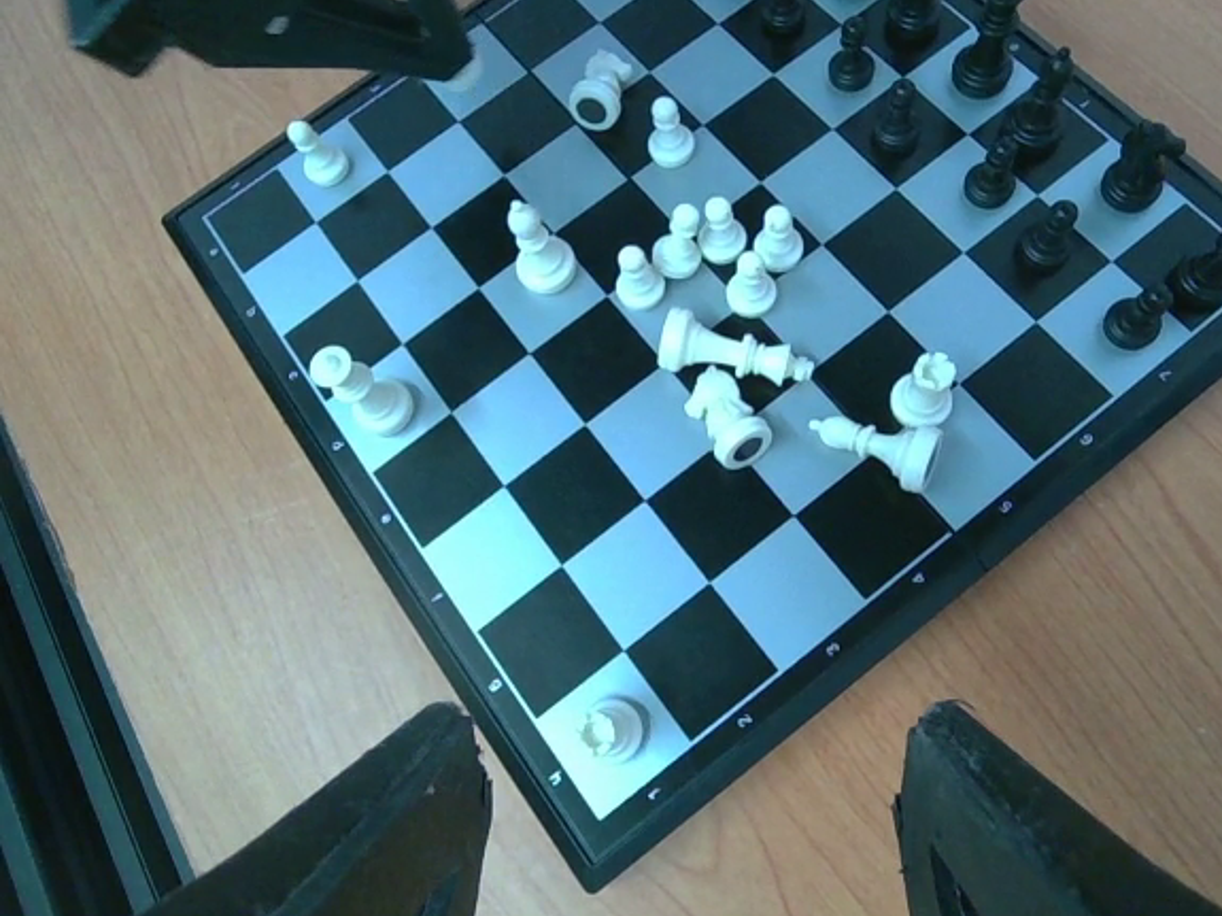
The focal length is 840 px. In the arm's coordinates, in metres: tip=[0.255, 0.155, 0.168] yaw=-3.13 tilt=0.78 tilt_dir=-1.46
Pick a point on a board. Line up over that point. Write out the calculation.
Board: at (559, 530)
Where the gripper would land: (742, 739)
Gap right in the image: about -0.054 m
Gap up in the image: about 0.060 m
Image right, in the arm's axes = (cos(yaw), sin(yaw)) = (cos(-3.13), sin(-3.13)) = (-1.000, -0.012)
Image up, in the arm's axes = (-sin(yaw), cos(yaw)) = (0.012, -1.000)
Move = gap right * image right + gap up * image up = -0.054 * (-1.000, -0.012) + 0.060 * (0.012, -1.000) = (0.055, -0.059) m
New position = tip + move = (0.255, 0.155) + (0.055, -0.059) = (0.310, 0.096) m
Length of the move = sqrt(0.055^2 + (-0.059)^2) = 0.081 m
Lined up before moving (within 0.02 m)? 0.081 >= 0.02, so no
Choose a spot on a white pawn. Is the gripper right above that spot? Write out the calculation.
White pawn: at (324, 158)
Where the gripper would land: (742, 739)
Gap right in the image: about -0.145 m
Gap up in the image: about 0.194 m
Image right, in the arm's axes = (cos(yaw), sin(yaw)) = (cos(-3.13), sin(-3.13)) = (-1.000, -0.012)
Image up, in the arm's axes = (-sin(yaw), cos(yaw)) = (0.012, -1.000)
Move = gap right * image right + gap up * image up = -0.145 * (-1.000, -0.012) + 0.194 * (0.012, -1.000) = (0.147, -0.192) m
New position = tip + move = (0.255, 0.155) + (0.147, -0.192) = (0.402, -0.037) m
Length of the move = sqrt(0.147^2 + (-0.192)^2) = 0.242 m
Lined up (within 0.02 m)? 0.242 >= 0.02, so no
